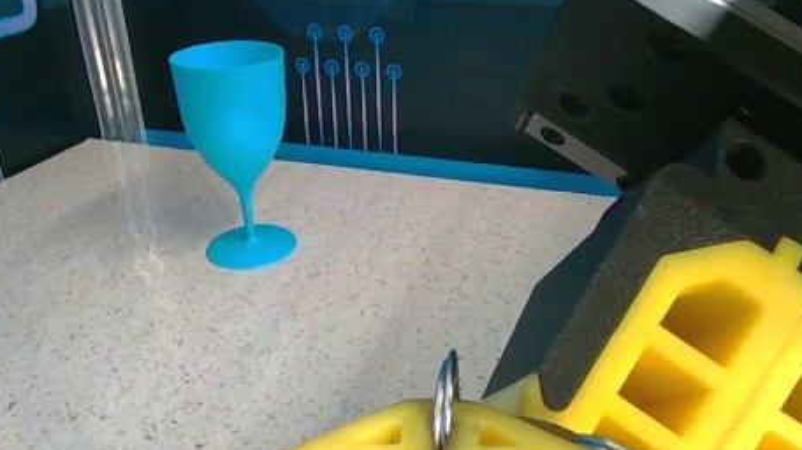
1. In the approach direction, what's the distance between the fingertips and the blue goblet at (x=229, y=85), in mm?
389 millimetres in the pointing direction.
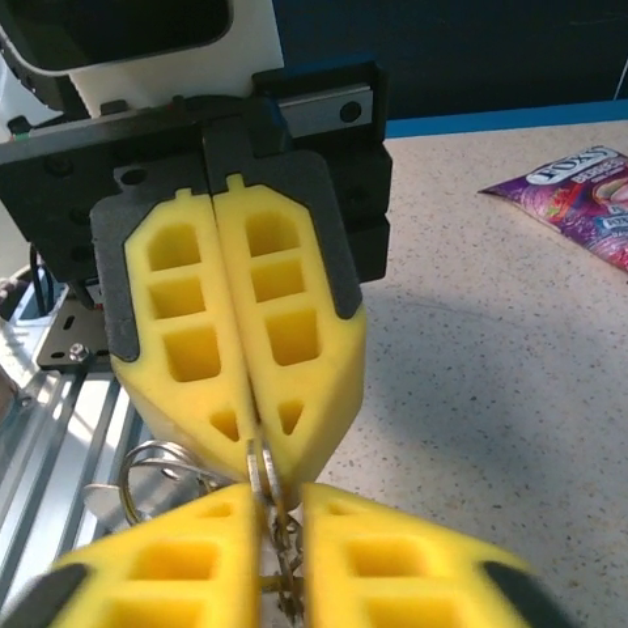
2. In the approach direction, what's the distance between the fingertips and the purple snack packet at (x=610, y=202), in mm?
352 millimetres in the pointing direction.
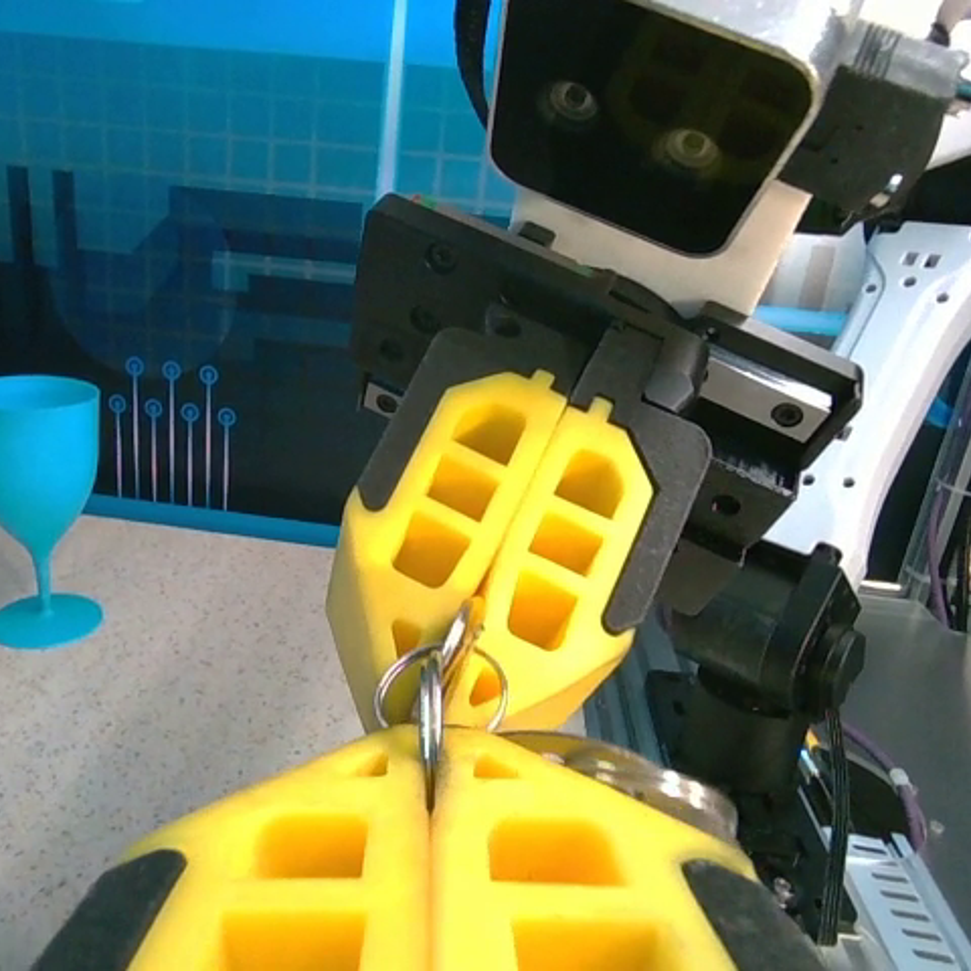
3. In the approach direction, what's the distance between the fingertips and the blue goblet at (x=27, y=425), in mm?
353 millimetres in the pointing direction.
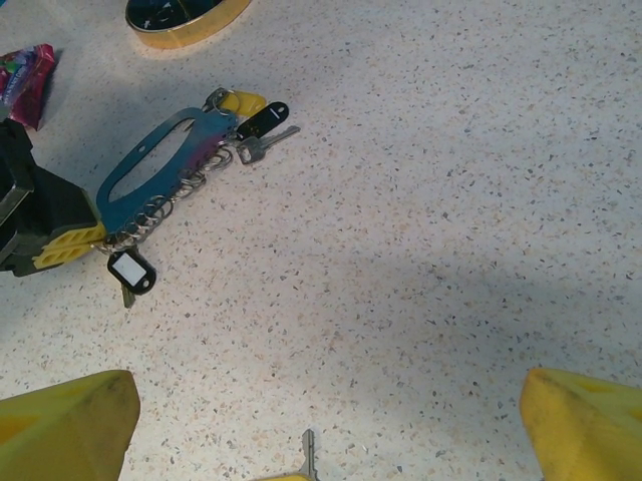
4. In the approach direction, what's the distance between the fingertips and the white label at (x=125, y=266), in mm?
188 millimetres in the pointing direction.
